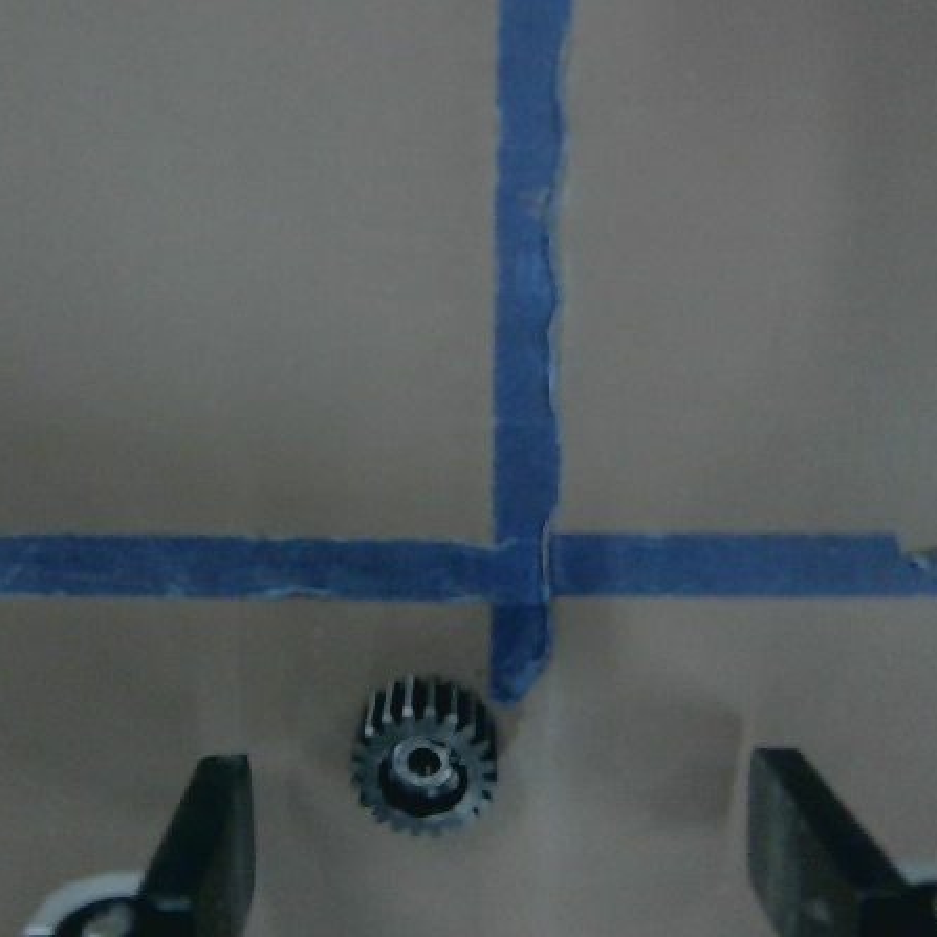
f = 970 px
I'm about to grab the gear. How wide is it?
Something like 0.022 m.
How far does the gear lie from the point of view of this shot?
It's roughly 0.148 m from the lens.
